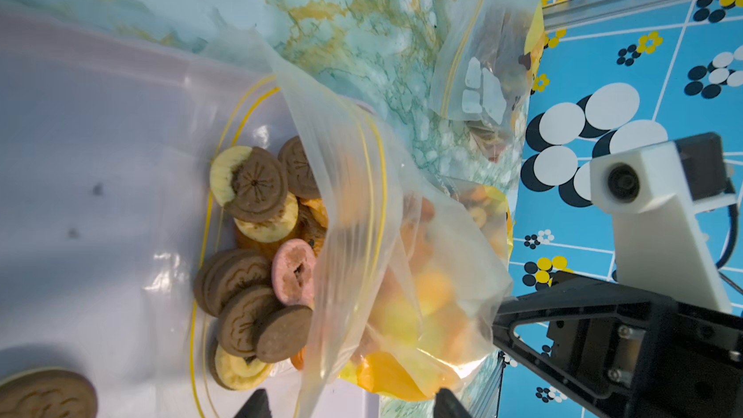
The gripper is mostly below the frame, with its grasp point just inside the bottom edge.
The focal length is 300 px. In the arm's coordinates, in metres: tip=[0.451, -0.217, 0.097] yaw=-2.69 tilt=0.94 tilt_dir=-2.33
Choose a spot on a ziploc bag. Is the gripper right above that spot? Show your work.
Ziploc bag: pixel (254, 100)
Spot straight below the gripper: (247, 346)
Error right in the picture ≈ 0.026 m
Error up in the picture ≈ 0.102 m
Picture right, in the arm's axes = (cos(yaw), sin(yaw)) = (cos(-2.69), sin(-2.69)) = (-0.900, -0.436)
Picture up, in the arm's axes = (-sin(yaw), cos(yaw)) = (0.436, -0.900)
Move = error right × picture right + error up × picture up = 0.026 × (-0.900, -0.436) + 0.102 × (0.436, -0.900) = (0.021, -0.103) m
Goal = tip + move = (0.451, -0.217) + (0.021, -0.103) = (0.472, -0.320) m
Length of the move = √(0.021² + (-0.103)²) = 0.105 m
Lined up (within 0.02 m)? 0.105 ≥ 0.02, so no
